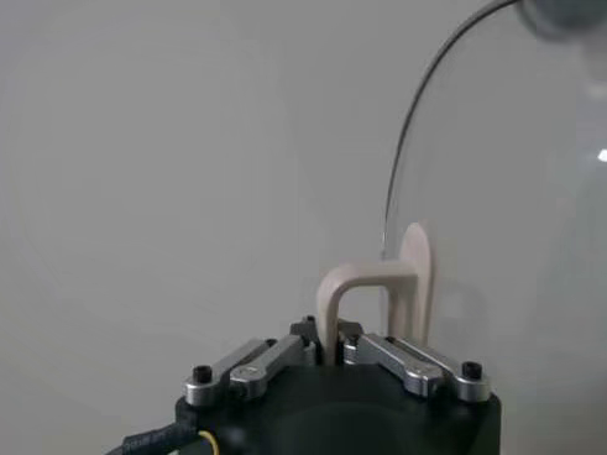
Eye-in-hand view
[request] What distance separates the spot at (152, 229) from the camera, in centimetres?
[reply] Maybe 65.4 cm.
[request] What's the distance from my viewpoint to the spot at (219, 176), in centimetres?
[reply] That's 61.3 cm.
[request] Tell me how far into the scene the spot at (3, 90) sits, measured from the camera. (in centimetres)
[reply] About 64.4 cm from the camera.
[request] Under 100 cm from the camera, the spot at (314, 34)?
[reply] yep
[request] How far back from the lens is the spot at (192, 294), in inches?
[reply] 26.3 in.
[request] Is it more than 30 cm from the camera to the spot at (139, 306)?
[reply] yep
